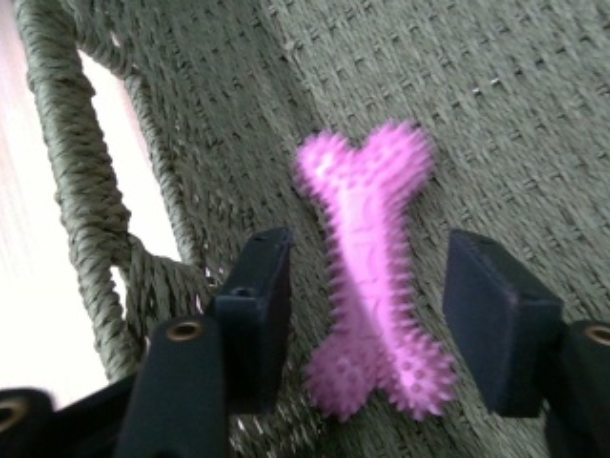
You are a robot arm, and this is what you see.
Measure the spot at (504, 367) to the spot at (107, 304), straight line. (Unit: mm) A rough figure will do. Don't use digits.
=> Eighty millimetres.
Measure the spot at (405, 319) to the spot at (256, 201), straight line. (Unit: mm) A rough figure will do. Don't use digits.
=> Ninety-six millimetres.
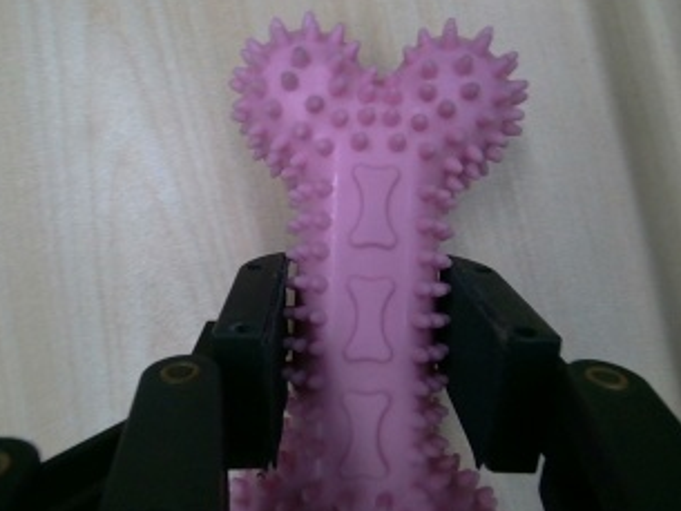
Measure the spot at (385, 346) to the spot at (322, 168), straight line. (Unit: mm) A rough figure will do. Don't use digits.
=> Thirty millimetres.
Measure the spot at (427, 137) to the spot at (407, 181), straight line. (Unit: mm) A rough figure will do. Don't use digits.
=> Eight millimetres.
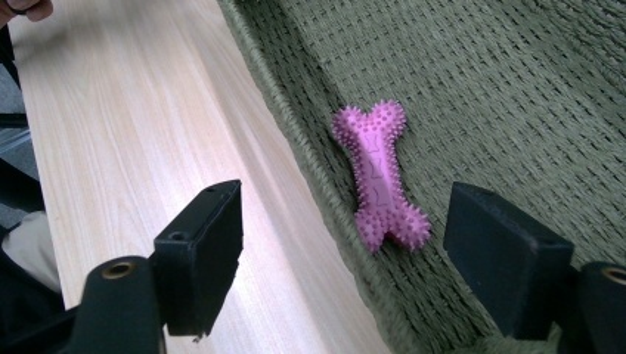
Measure the spot at (517, 75) to the spot at (290, 52), straight line. (Unit: mm) A rough figure will do. Don't use digits.
=> Two hundred six millimetres.
Measure the spot at (449, 27) to the spot at (518, 174), straight line. (Unit: mm) A rough figure will do. Don't use digits.
=> One hundred fifty-three millimetres.
